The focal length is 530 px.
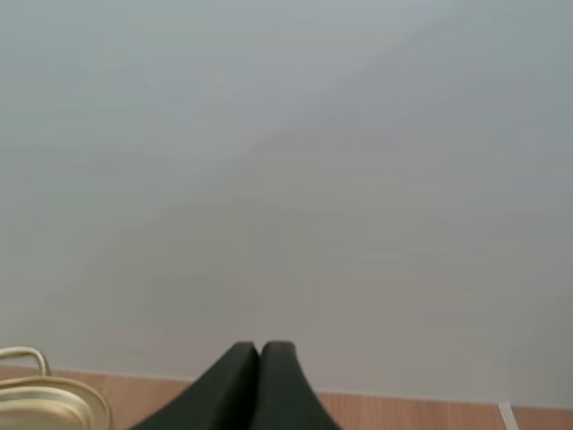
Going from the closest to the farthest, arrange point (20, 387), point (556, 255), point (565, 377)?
point (20, 387), point (556, 255), point (565, 377)

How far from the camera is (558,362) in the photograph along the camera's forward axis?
19.28 inches

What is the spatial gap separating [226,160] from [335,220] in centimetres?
11.1

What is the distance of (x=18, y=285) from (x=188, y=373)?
19.4cm

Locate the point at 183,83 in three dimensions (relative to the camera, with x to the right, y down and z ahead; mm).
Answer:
(-88, -113, 458)

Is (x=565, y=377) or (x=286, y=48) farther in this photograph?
(x=565, y=377)

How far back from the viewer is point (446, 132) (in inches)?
17.32

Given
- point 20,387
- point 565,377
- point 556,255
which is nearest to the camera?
point 20,387

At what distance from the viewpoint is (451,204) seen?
0.459 meters

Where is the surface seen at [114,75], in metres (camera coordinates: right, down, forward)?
(-0.148, -0.120, 0.464)

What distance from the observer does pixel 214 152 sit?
1.559 ft

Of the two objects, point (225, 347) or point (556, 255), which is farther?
point (225, 347)

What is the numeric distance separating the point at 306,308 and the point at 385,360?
0.311 ft

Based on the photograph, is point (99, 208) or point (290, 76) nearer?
point (290, 76)

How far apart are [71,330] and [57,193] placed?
5.80 inches

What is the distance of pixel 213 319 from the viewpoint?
529 millimetres

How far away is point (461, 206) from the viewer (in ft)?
1.505

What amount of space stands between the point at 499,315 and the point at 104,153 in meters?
0.397

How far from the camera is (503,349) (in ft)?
1.620

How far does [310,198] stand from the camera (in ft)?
1.563

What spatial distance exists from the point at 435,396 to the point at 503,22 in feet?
1.167

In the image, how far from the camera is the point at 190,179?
487 mm

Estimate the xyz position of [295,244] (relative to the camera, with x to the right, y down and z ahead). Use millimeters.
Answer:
(9, 28, 493)
